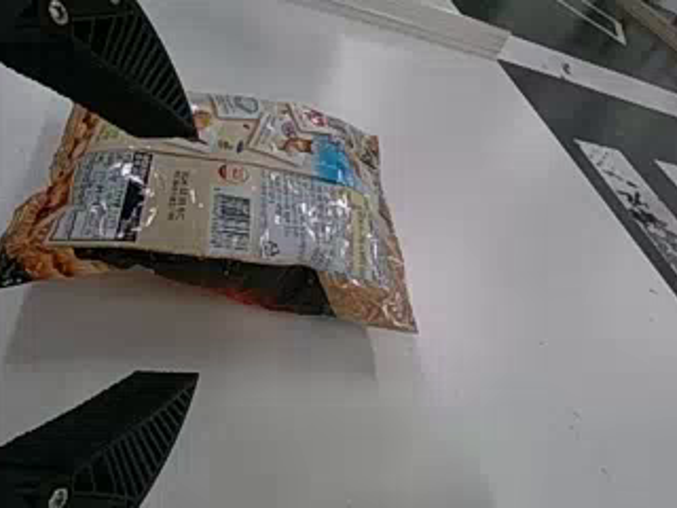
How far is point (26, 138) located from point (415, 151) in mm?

312 mm

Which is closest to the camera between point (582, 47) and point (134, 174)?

Point (134, 174)

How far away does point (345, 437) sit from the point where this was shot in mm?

237 mm

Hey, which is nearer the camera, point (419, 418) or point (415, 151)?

Point (419, 418)

